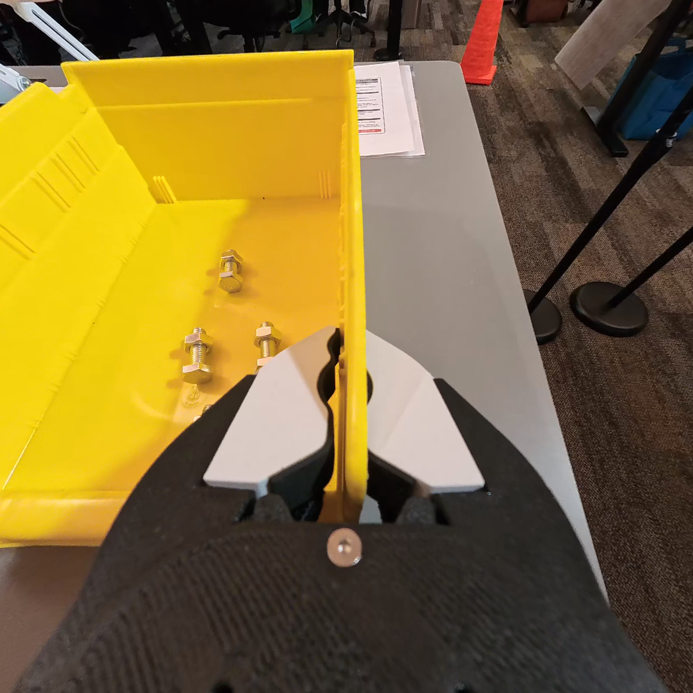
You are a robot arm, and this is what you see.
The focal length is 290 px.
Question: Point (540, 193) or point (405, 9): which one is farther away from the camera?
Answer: Point (405, 9).

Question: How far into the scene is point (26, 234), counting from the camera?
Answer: Roughly 17.6 cm.

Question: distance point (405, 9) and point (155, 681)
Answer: Roughly 440.9 cm.

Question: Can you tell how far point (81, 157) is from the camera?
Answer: Roughly 21.3 cm.

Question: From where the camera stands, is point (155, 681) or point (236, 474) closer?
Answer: Point (155, 681).

